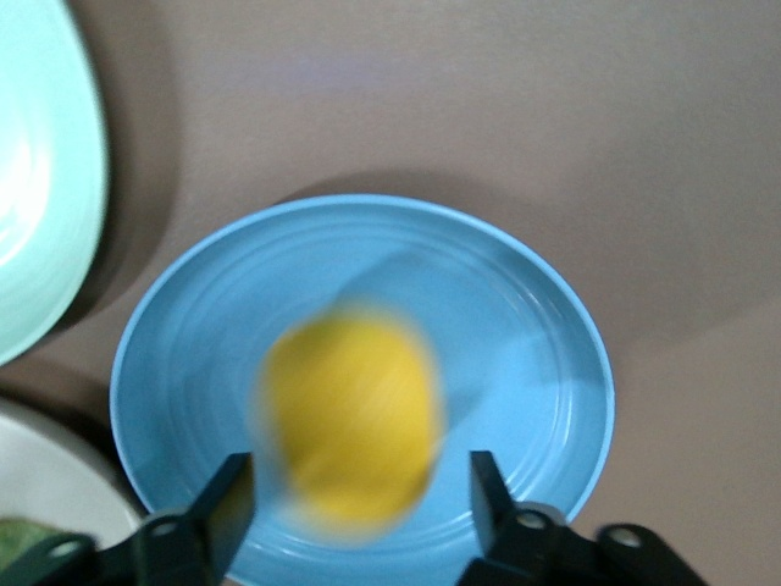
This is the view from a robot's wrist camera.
The mint green plate at (x=43, y=183) closer than 280 mm to the fingertips?
Answer:
Yes.
The yellow lemon closer than 80 mm to the fingertips?
Answer:
Yes.
The blue plate at (x=525, y=368) closer than 50 mm to the fingertips?
Answer:
No.
